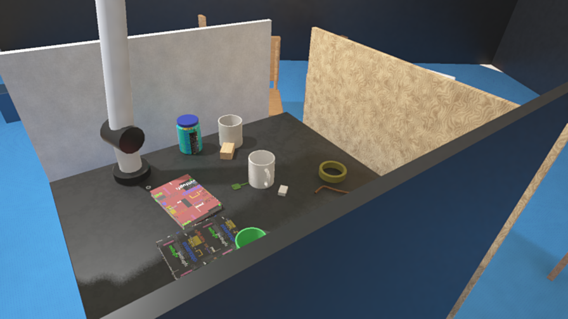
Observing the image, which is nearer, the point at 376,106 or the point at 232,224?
the point at 232,224

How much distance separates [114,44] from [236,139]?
51.8cm

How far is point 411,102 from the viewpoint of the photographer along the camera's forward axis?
113.3 centimetres

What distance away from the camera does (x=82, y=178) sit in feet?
3.605

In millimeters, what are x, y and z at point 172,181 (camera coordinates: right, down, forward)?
(-356, 70, 1084)

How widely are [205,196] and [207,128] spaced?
0.568 meters

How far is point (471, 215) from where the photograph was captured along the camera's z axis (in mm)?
619

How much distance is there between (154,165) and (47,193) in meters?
1.494

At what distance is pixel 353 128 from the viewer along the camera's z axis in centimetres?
139.5

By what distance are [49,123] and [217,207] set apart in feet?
2.167

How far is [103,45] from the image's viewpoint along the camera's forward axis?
88.4 centimetres

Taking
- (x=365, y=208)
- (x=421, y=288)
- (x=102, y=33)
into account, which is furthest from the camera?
(x=102, y=33)

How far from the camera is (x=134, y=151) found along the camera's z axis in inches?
40.83

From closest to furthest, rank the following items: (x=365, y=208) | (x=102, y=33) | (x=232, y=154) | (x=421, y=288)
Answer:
(x=365, y=208)
(x=421, y=288)
(x=102, y=33)
(x=232, y=154)

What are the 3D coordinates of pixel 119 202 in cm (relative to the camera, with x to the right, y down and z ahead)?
(-49.5, 12.9, 102.1)

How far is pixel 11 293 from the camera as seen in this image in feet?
5.313

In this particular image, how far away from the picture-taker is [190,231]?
0.911m

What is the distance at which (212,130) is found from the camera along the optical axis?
155.1cm

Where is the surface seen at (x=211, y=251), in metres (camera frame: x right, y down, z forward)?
(-0.185, 0.235, 0.862)

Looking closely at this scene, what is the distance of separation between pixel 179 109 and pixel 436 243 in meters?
1.132

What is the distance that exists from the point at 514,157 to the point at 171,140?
1.235 m

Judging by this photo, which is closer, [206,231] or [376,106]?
[206,231]
